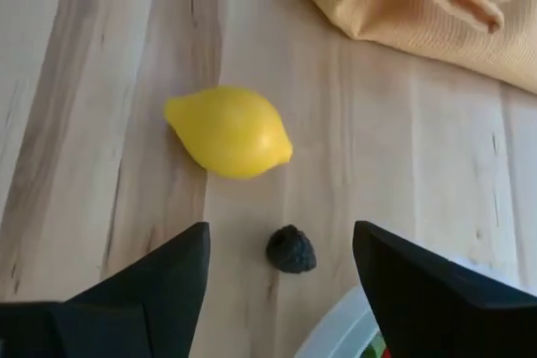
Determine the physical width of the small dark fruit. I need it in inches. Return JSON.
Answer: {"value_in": 1.0}
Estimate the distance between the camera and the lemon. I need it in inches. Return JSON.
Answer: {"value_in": 5.6}
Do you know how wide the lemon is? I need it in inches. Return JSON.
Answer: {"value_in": 1.8}
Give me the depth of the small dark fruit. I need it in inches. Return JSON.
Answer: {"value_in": 6.3}
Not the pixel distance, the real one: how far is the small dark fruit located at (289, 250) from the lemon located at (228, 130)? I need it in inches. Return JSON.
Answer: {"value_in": 2.6}
